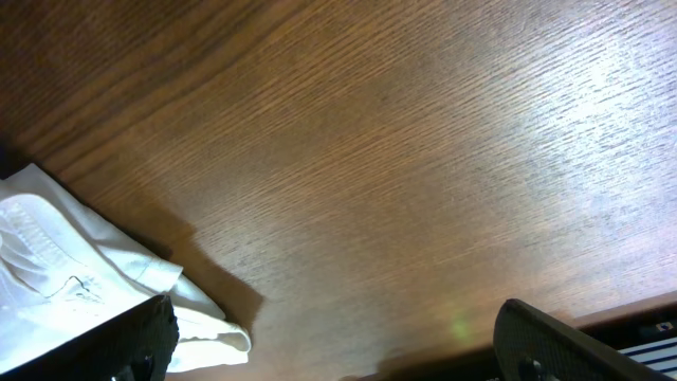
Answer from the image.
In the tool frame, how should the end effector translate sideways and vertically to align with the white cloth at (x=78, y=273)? 0.175 meters left; 0.077 meters down
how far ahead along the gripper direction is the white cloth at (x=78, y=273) Approx. 0.113 meters
